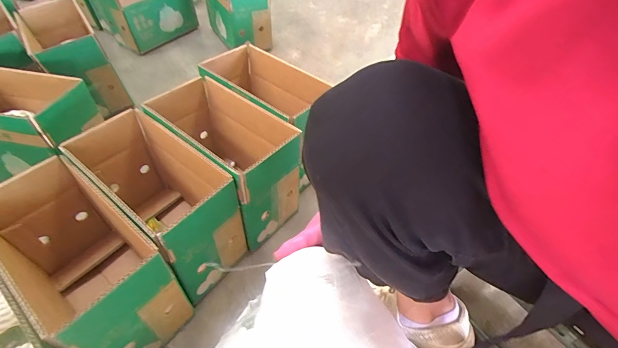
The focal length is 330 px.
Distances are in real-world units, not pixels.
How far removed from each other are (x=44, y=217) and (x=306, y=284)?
46.1cm

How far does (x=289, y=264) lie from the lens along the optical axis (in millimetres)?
442

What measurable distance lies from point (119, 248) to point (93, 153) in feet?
0.618

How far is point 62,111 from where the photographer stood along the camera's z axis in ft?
2.047

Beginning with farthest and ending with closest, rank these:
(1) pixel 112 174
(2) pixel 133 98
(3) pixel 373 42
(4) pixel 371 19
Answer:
(4) pixel 371 19, (3) pixel 373 42, (2) pixel 133 98, (1) pixel 112 174

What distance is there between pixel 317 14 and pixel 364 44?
31.7cm

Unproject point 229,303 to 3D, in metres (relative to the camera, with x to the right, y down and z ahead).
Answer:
(-0.142, 0.230, 0.583)

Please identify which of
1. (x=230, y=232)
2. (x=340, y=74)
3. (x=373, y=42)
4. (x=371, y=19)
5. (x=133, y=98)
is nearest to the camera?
(x=230, y=232)

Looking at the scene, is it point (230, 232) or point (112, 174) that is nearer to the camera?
point (230, 232)

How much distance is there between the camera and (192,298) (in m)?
0.559

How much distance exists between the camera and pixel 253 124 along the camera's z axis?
0.638 metres

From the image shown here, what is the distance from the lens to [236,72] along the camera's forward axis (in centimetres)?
74.7

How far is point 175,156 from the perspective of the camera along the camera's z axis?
60.7cm

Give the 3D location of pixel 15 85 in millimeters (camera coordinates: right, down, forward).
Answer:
(-623, -187, 697)

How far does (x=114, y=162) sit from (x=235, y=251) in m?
0.285

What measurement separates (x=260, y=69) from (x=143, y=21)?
0.561 m

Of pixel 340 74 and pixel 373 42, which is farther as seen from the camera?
pixel 373 42

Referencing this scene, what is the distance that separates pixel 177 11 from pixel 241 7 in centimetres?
29.2

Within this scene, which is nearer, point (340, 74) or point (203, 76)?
point (203, 76)

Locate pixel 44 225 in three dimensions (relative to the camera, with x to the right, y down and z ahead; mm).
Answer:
(-449, 88, 559)

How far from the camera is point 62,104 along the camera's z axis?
61.8 centimetres

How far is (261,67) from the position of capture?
78.2 centimetres

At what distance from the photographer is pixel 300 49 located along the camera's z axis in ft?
3.948
